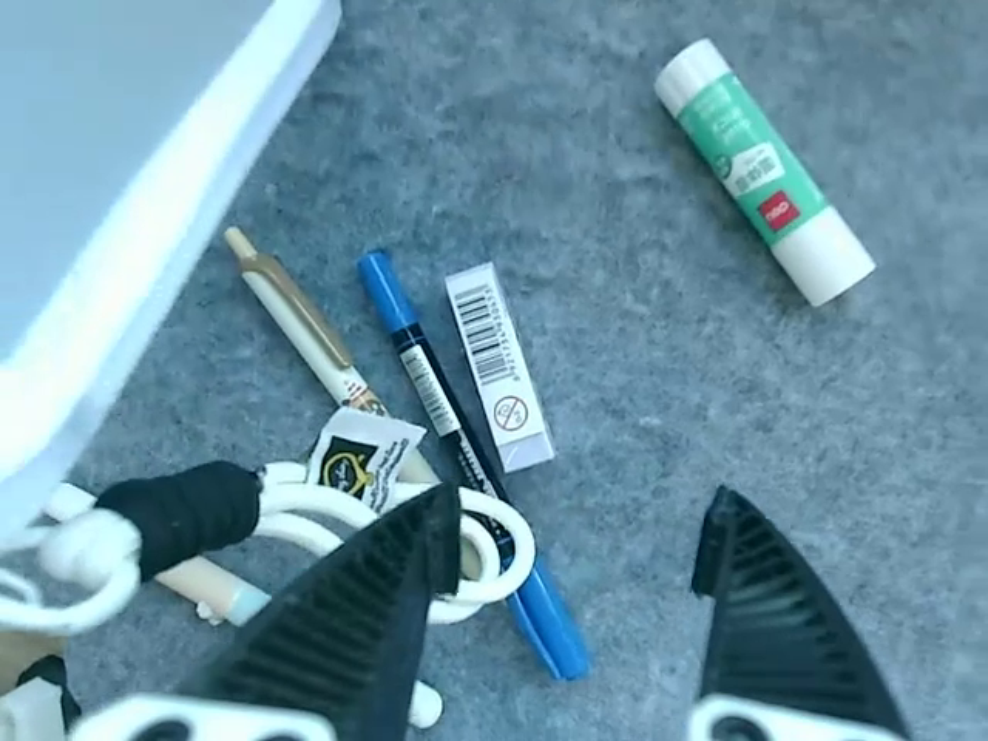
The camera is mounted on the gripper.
longest dimension the glue stick
8.3 cm
What is the distance between the camera and the glue stick?
19.8 cm
distance camera the white block
20.3 cm
Report the point-to-point distance between the blue pen at <462, 463> and the white block at <497, 366>.
3.2 cm
